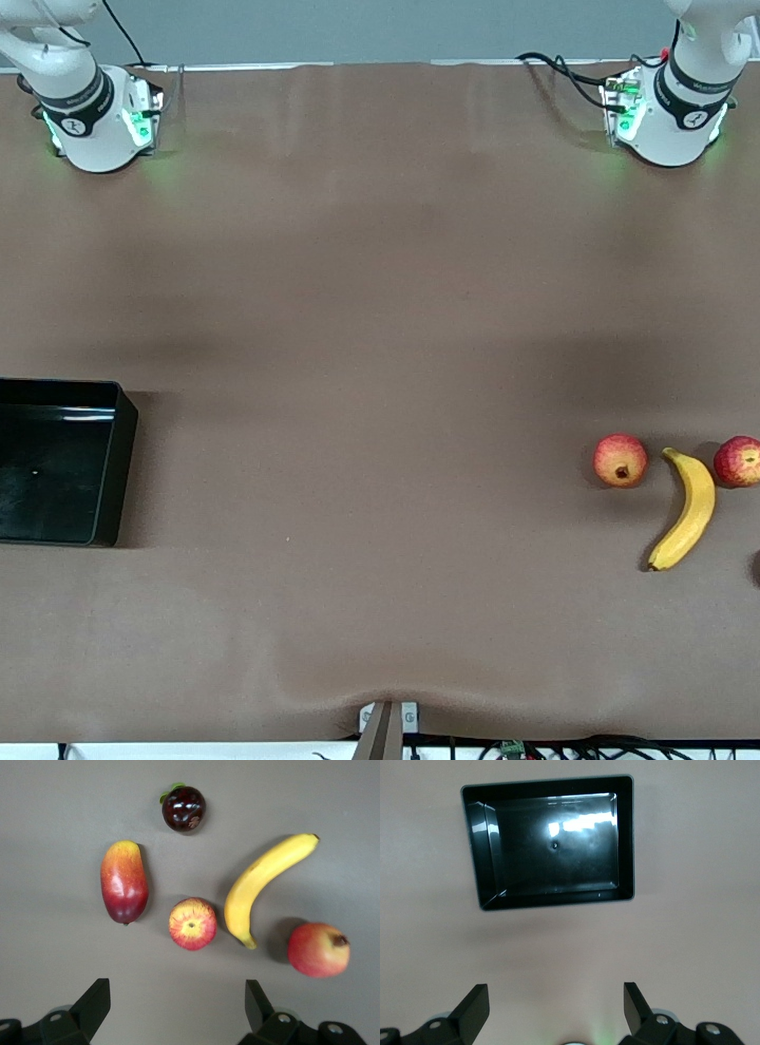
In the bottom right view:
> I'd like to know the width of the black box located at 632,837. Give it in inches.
Roughly 13.2 inches.
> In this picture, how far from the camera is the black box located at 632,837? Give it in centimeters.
The camera is 46.4 centimeters from the black box located at 632,837.
